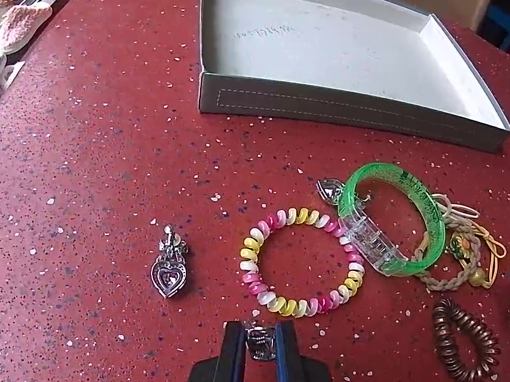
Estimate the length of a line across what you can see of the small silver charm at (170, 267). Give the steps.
Actual span ~ 3.2 cm
Endpoints: (162, 295), (180, 237)
Apparent span = sqrt((180 - 162)**2 + (295 - 237)**2) = 61 px
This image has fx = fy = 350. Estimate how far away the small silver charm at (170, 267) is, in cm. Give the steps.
Distance = focal length * actual span / apparent span = 350 * 3.2 / 61 = 18.4 cm
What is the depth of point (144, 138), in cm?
21.0
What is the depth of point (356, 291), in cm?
19.8
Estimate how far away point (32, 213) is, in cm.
17.2
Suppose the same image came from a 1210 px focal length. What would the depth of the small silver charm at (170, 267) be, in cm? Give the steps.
Distance = focal length * actual span / apparent span = 1210 * 3.2 / 61 = 63.5 cm
